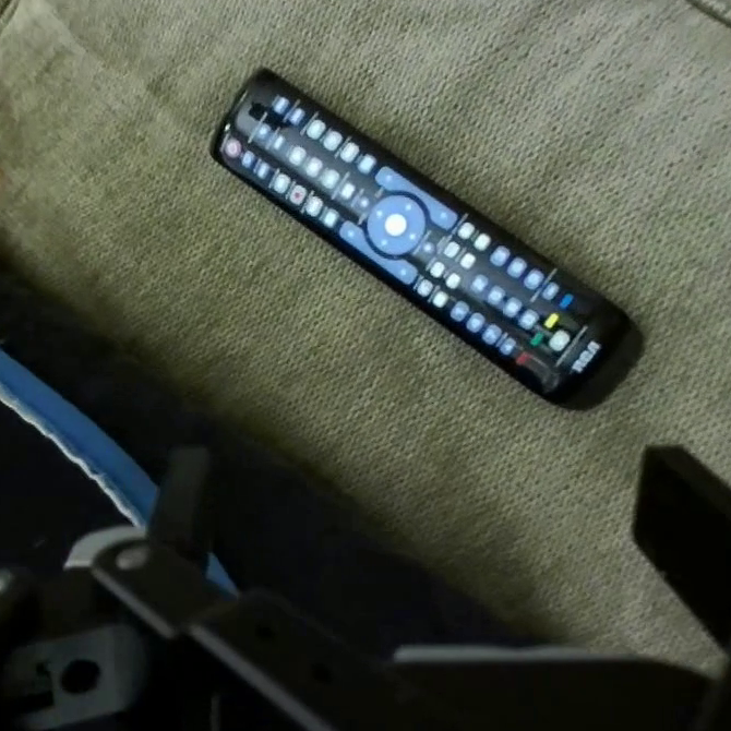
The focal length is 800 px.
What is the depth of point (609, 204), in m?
0.33
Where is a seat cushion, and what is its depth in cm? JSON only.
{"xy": [719, 190], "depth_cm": 32.0}
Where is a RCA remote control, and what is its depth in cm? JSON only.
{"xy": [427, 238], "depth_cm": 33.0}
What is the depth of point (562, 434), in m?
0.34
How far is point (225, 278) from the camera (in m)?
0.39
